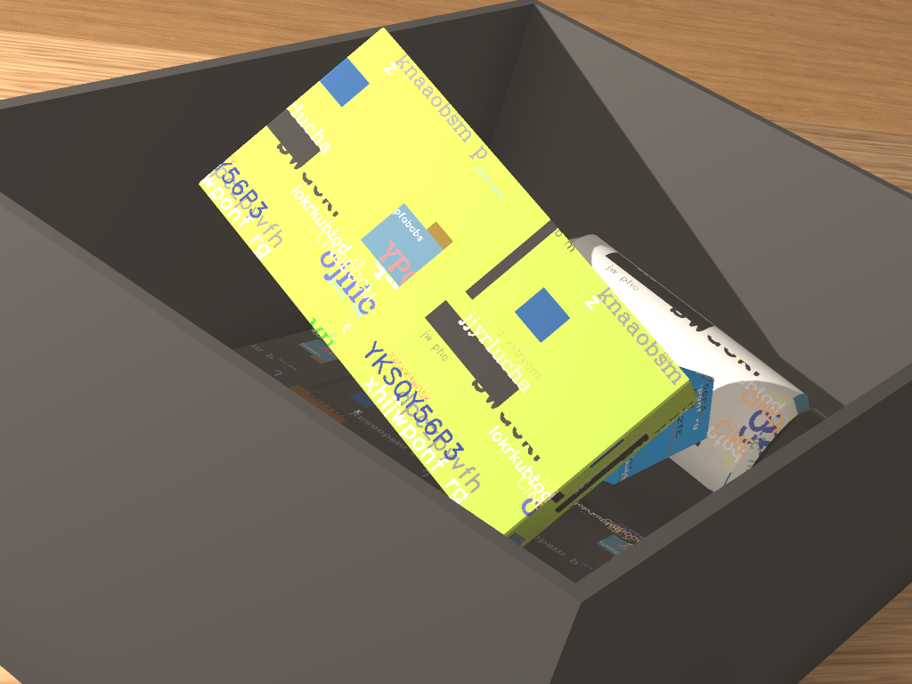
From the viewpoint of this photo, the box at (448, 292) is 26.6 in away.
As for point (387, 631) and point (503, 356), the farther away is point (503, 356).
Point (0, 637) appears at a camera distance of 26.1 in.
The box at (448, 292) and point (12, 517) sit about 6.8 in from each other.
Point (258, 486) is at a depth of 22.2 in.
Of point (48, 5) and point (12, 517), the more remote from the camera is point (48, 5).
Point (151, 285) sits 31.2 in from the camera.
